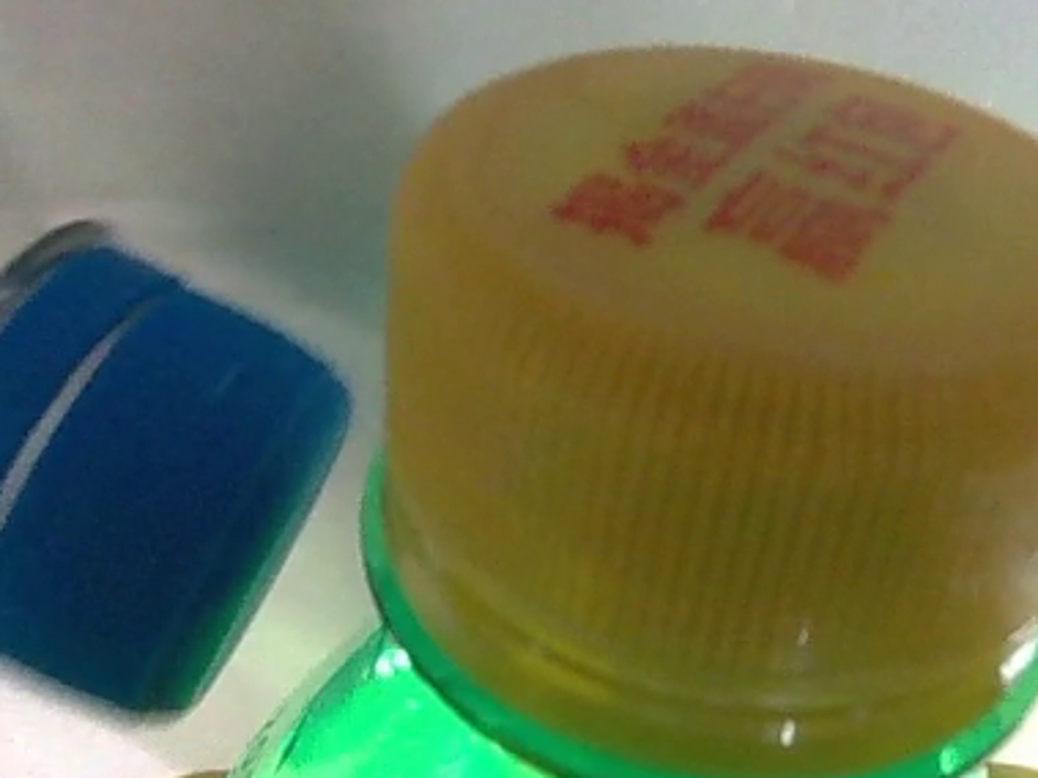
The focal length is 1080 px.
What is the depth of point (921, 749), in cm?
6.2
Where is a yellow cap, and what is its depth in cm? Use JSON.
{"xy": [732, 390], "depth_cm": 5.0}
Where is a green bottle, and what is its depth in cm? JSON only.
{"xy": [666, 773], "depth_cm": 5.9}
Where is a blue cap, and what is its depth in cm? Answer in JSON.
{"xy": [110, 486], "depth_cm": 7.2}
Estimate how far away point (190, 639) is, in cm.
7.5
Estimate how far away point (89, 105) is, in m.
0.092
